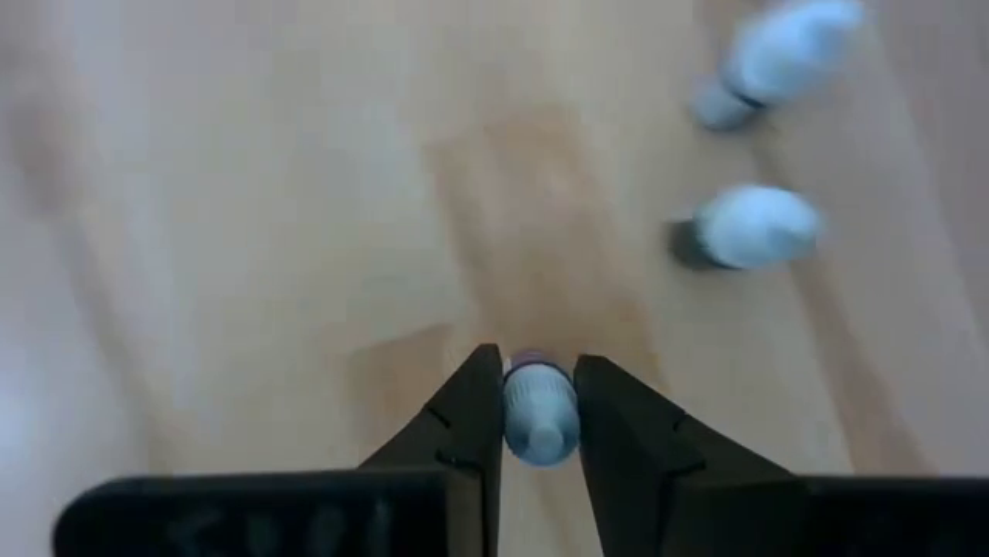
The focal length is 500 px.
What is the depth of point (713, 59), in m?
0.140
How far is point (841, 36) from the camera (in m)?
0.098
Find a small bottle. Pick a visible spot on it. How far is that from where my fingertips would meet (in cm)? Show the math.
Where the fingertips would meet: at (544, 370), depth ≈ 11.0 cm
Small bottle: at (753, 229), depth ≈ 10.0 cm
Ahead = object depth - fingertip depth = 10.0 - 11.0 = -1.0 cm
Right of the fingertips ≈ 4.1 cm
Down from the fingertips ≈ -3.0 cm
Total distance = sqrt(ahead^2 + right^2 + down^2) = sqrt((-1.0)^2 + 4.1^2 + (-3.0)^2) = 5.2 cm
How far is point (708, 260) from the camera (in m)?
0.139
